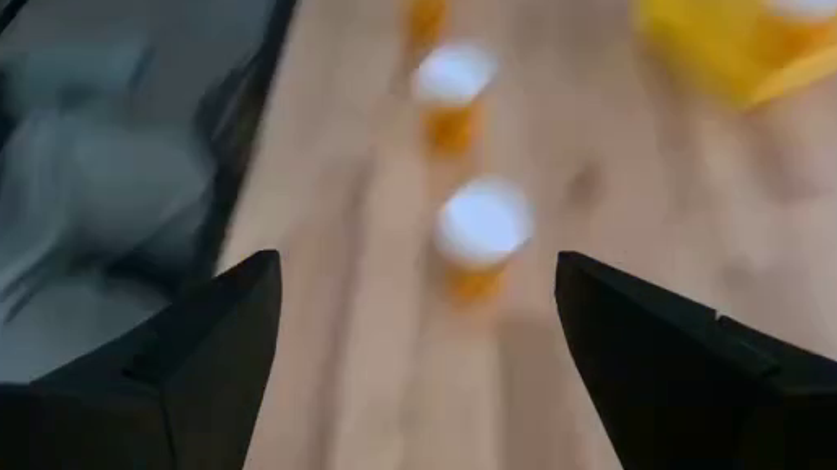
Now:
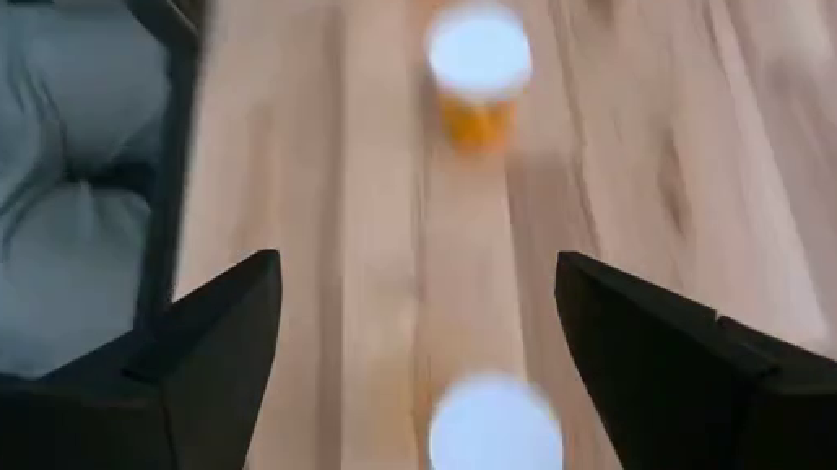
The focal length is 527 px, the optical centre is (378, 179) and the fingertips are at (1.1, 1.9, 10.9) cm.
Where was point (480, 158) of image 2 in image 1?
[472, 312]
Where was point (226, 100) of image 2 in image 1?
[256, 228]
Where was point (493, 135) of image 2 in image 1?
[486, 294]
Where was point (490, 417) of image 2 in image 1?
out of view
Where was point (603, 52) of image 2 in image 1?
[579, 234]
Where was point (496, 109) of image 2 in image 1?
[491, 271]
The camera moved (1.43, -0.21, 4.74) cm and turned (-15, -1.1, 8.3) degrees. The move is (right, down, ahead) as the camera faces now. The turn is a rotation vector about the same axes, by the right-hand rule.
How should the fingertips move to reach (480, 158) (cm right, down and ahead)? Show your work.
In image 1: (472, 312)
Lens distortion: small
Without the rotation = (472, 312) rotated by (15, 1.1, -8.3) degrees = (488, 157)
Shift in x = 488 - 480 = 8 px, too small to triangulate
Depth: about 28.8 cm
Right of the camera = (x - centre x) * depth / focal length = (480 - 378) * 28.8 / 527 = 5.6 cm
Down from the camera = (y - centre y) * depth / focal length = (158 - 179) * 28.8 / 527 = -1.1 cm
From the fingertips = (right, down, depth) - fingertips = (5.6, -1.1, 28.8) - (1.1, 1.9, 10.9) = (4.5, -3.0, 17.9) cm
If I closed now, would that point be between the fingertips? no
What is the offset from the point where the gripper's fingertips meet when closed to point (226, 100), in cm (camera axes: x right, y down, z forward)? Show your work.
In image 1: (256, 228)
Lens distortion: small
Without the rotation = (256, 228) rotated by (15, 1.1, -8.3) degrees = (264, 106)
Shift in x = 264 - 226 = 38 px
Pixels from centre = 264 - 378 = -114 px
Depth = (focal length * move right - pixels from centre * move ahead) / shift = (527 * 1.43 - (-114) * 4.74) / 38 = (753.61 - (-540.36)) / 38 = 1293.97 / 38 = 34.1 cm
Right of the camera = (x - centre x) * depth / focal length = (226 - 378) * 34.1 / 527 = -9.8 cm
Down from the camera = (y - centre y) * depth / focal length = (100 - 179) * 34.1 / 527 = -5.1 cm
From the fingertips = (right, down, depth) - fingertips = (-9.8, -5.1, 34.1) - (1.1, 1.9, 10.9) = (-10.9, -7.0, 23.2) cm
If I closed now, would that point be between the fingertips? no
